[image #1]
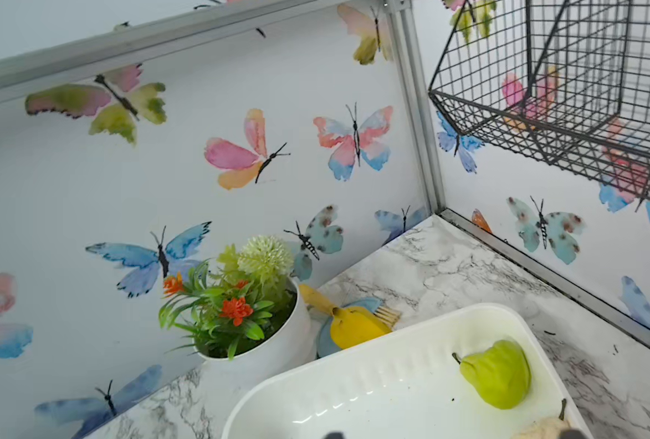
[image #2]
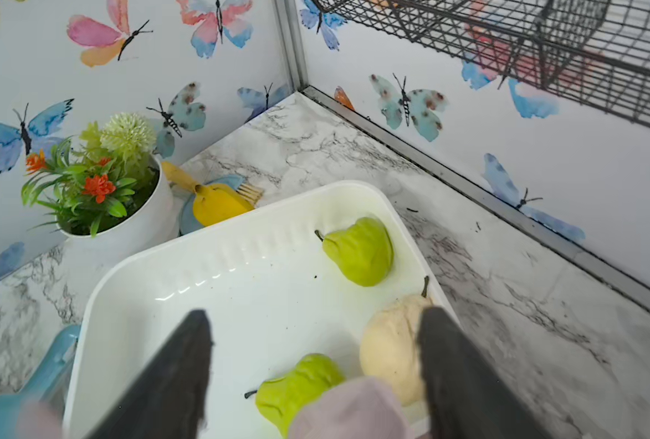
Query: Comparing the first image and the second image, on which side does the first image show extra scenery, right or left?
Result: Left
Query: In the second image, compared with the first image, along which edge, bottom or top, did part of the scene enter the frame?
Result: Bottom
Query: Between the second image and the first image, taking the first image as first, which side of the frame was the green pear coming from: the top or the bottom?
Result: The bottom
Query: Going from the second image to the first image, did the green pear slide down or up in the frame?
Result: Down
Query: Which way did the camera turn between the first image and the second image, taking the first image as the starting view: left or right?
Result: Right
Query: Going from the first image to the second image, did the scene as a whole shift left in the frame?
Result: Yes
